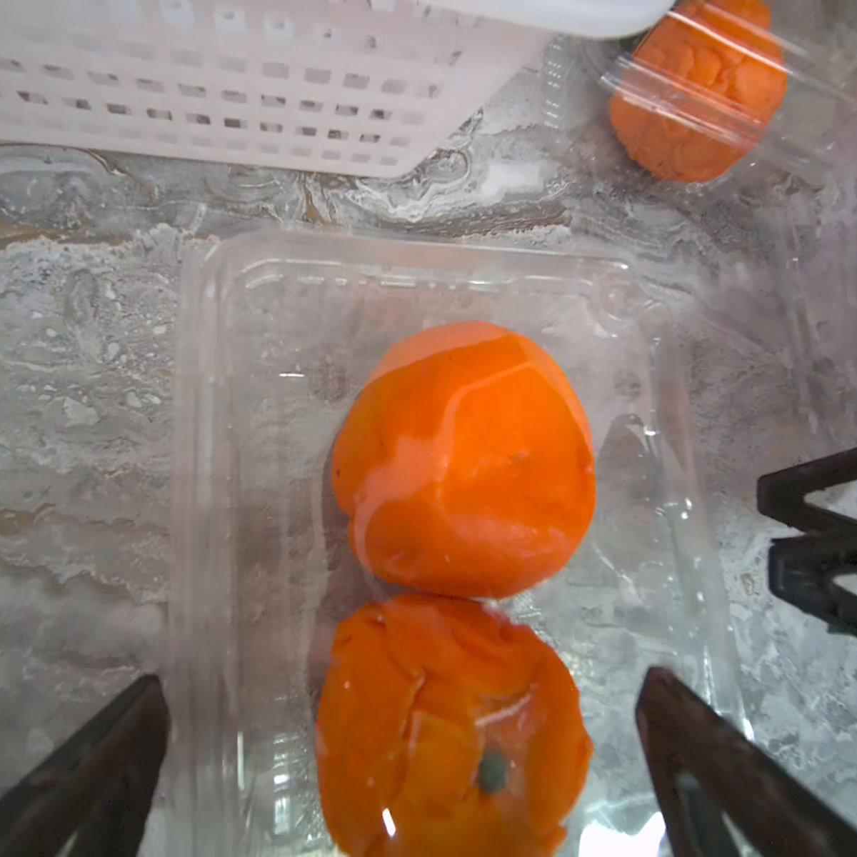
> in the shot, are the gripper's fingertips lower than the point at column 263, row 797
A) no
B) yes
A)
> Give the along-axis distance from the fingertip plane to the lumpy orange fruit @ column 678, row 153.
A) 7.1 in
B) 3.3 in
A)
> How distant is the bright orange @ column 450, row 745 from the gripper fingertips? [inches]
0.7 in.
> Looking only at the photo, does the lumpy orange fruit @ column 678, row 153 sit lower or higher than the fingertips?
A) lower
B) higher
B)
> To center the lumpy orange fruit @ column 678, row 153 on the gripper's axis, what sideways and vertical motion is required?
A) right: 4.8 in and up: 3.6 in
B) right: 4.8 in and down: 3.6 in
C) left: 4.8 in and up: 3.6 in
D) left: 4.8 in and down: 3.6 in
A)
